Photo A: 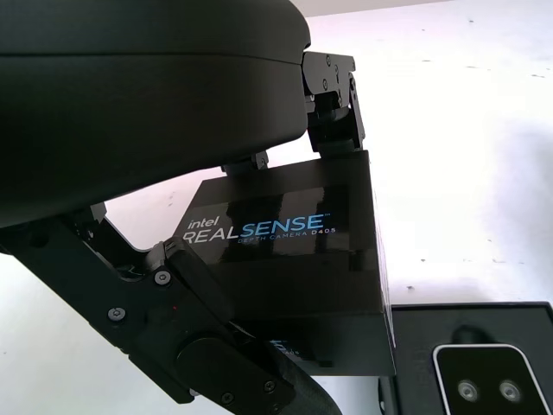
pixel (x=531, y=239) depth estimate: 0.233 m
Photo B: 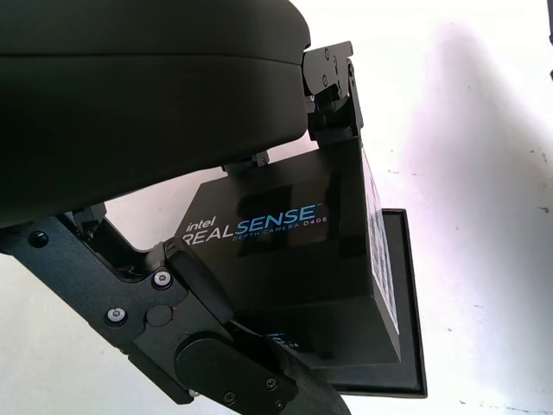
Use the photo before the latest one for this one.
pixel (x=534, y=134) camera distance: 0.295 m
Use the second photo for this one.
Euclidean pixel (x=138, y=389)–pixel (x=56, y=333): 0.063 m
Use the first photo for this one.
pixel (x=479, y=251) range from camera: 0.233 m
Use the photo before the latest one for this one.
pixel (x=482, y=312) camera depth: 0.188 m
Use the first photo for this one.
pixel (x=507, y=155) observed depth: 0.284 m
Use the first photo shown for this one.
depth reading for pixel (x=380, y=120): 0.341 m
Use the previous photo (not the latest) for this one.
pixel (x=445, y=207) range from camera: 0.260 m
